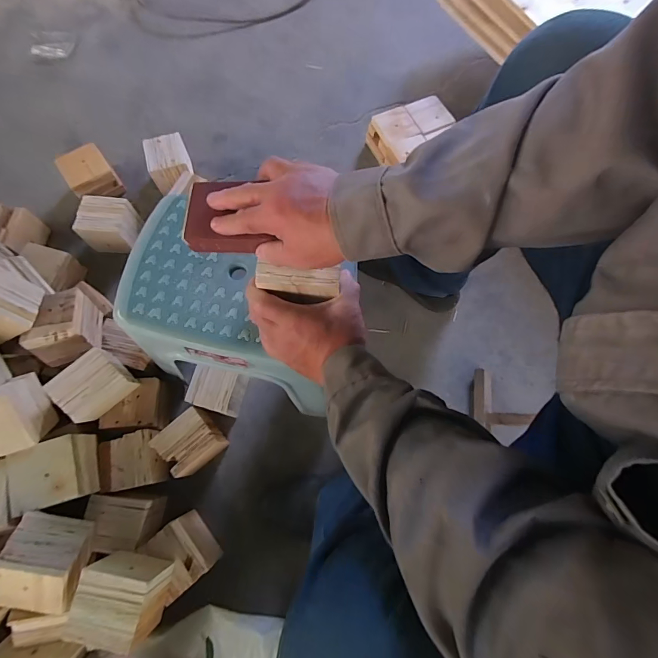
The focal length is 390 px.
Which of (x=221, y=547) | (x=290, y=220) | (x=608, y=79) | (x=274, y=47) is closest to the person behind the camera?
(x=608, y=79)

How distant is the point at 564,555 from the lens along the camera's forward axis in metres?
0.198

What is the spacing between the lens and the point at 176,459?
655mm

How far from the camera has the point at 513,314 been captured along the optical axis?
0.812 metres

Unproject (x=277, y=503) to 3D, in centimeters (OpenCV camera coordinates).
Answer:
(-9.2, 30.8, 68.7)

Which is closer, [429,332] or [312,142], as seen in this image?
[429,332]

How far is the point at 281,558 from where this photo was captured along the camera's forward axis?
64.5 cm

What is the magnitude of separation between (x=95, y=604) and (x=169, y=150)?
32.85 inches

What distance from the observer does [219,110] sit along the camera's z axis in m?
0.981

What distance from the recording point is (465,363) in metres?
0.807

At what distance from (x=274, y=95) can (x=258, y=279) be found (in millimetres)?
838

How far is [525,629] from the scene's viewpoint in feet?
0.625

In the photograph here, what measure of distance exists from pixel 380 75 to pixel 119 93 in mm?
708

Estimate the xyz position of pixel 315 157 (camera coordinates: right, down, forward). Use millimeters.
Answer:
(-36, -449, 993)

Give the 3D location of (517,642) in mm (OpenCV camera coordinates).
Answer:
(91, 152, 191)

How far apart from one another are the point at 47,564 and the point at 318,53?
4.278 ft

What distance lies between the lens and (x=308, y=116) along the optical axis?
3.296ft

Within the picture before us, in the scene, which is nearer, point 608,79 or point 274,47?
point 608,79

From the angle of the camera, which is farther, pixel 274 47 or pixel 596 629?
pixel 274 47

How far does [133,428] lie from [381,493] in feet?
1.805

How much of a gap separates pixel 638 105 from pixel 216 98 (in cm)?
100.8

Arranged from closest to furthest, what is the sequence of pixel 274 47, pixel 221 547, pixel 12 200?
pixel 221 547, pixel 12 200, pixel 274 47

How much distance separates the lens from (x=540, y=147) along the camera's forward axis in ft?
0.882
